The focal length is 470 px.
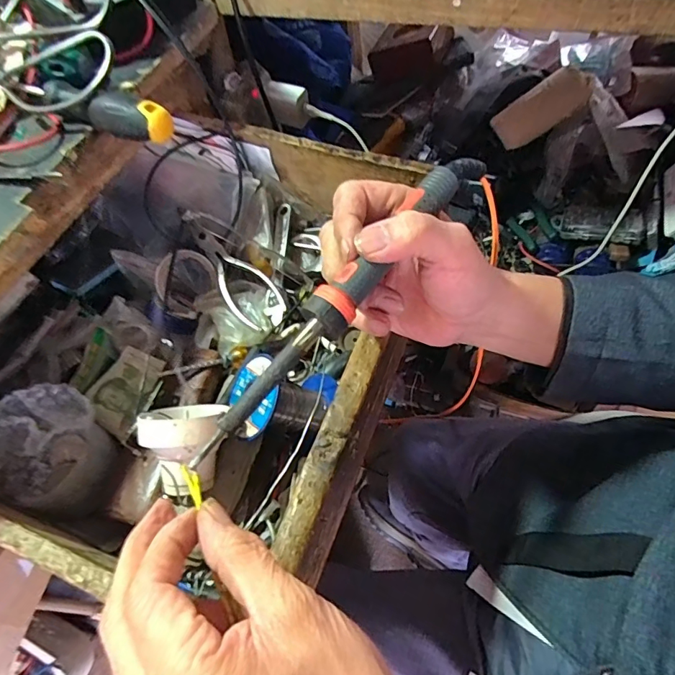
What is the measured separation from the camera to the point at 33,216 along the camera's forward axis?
30.4 cm

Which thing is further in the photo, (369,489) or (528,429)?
(369,489)

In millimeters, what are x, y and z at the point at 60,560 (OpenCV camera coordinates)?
(-162, 130, 274)

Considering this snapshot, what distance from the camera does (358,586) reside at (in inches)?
17.82

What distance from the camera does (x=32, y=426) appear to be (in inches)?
13.13

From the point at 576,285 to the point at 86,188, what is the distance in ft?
1.273

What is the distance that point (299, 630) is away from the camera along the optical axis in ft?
0.581

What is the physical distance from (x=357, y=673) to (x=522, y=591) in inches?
10.57

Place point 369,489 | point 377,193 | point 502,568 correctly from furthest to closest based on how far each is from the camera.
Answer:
1. point 369,489
2. point 502,568
3. point 377,193

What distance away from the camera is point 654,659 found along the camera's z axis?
0.256 m

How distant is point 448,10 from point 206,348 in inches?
14.03

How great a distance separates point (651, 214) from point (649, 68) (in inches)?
9.63

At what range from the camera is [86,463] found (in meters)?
0.357

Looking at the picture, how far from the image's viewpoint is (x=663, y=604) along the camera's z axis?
0.268 meters

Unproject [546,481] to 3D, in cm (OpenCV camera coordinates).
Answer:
(20.2, 13.8, 45.3)

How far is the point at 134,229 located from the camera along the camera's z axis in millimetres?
465

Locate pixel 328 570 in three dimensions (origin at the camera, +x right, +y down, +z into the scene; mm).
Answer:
(-9, 228, 461)

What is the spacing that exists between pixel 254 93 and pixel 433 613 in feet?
1.860

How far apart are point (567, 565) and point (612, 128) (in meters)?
0.577

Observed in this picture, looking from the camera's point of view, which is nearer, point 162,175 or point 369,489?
point 162,175

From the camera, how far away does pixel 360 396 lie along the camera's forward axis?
308mm

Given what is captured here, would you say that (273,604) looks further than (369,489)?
No

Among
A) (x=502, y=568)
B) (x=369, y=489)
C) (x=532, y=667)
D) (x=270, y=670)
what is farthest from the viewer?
(x=369, y=489)
